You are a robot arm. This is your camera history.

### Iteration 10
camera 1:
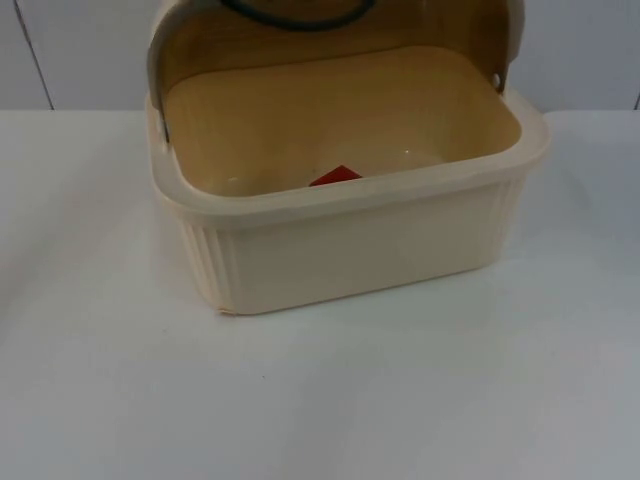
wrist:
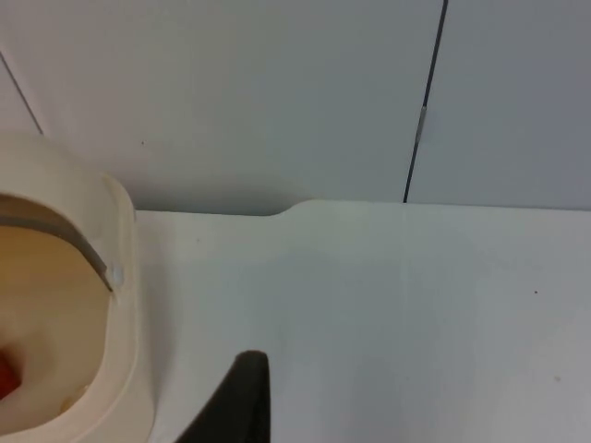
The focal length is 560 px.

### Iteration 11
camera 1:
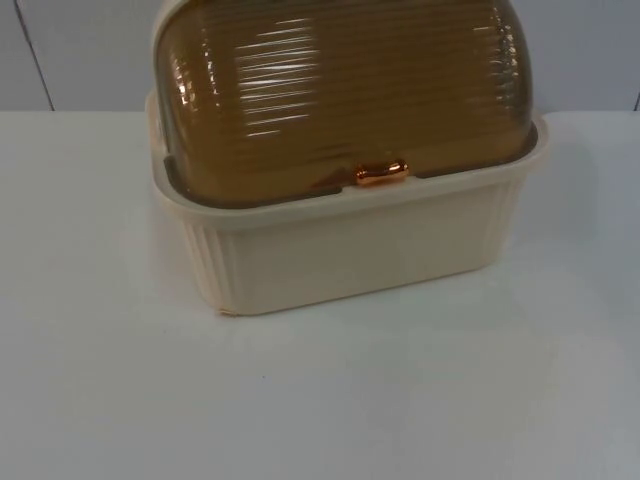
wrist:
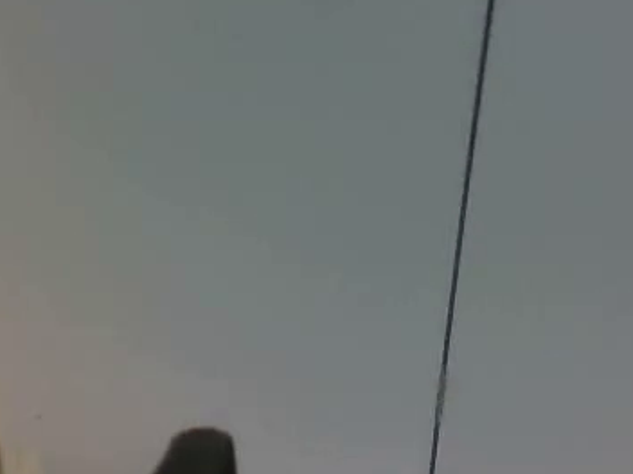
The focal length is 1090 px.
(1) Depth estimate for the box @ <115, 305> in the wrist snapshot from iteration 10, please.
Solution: 0.430 metres
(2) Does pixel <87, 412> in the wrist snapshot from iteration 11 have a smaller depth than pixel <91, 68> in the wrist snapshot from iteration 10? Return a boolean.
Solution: false
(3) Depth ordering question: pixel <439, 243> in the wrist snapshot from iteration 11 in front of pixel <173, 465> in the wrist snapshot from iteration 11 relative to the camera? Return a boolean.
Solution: false
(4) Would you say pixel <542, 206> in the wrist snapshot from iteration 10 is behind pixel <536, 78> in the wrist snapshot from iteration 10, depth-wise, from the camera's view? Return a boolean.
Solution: true
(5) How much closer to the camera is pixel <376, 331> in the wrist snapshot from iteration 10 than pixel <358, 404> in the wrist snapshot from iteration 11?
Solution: 0.242 metres
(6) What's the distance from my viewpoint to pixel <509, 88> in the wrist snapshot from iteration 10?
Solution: 0.517 metres
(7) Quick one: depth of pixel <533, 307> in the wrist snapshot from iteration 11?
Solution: 0.766 metres
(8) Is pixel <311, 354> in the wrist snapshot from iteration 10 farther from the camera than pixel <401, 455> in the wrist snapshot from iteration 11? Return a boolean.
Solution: false
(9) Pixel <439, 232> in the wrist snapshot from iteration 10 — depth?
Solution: 0.643 metres
